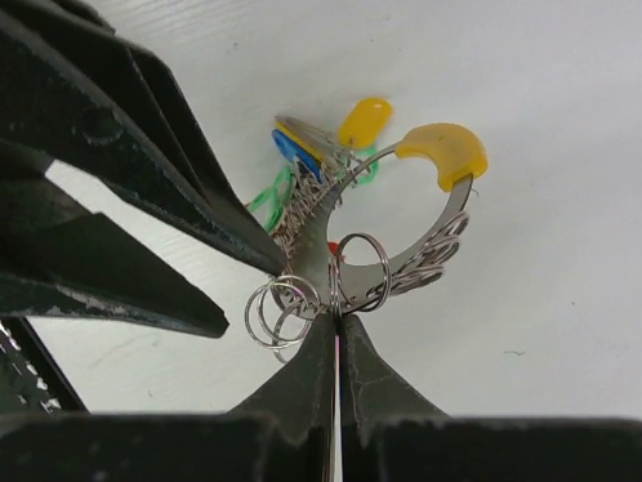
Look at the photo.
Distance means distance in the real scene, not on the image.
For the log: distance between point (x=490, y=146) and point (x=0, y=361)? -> 35.3 cm
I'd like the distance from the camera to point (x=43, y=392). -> 34.4 cm
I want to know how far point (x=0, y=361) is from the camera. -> 33.5 cm
